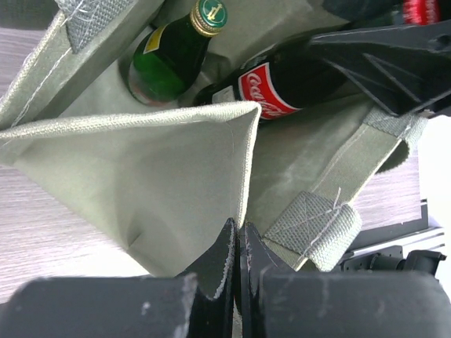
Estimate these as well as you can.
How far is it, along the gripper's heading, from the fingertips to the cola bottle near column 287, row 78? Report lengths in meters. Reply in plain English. The approach depth from the fingertips to the cola bottle near column 287, row 78 is about 0.147m.
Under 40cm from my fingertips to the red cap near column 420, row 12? Yes
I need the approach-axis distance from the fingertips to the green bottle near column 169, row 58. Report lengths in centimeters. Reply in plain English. The approach depth from the fingertips to the green bottle near column 169, row 58 is about 20.2cm.
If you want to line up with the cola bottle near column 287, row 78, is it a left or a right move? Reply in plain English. From the hand's current position, the cola bottle near column 287, row 78 is to the right.
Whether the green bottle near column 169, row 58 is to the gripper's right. No
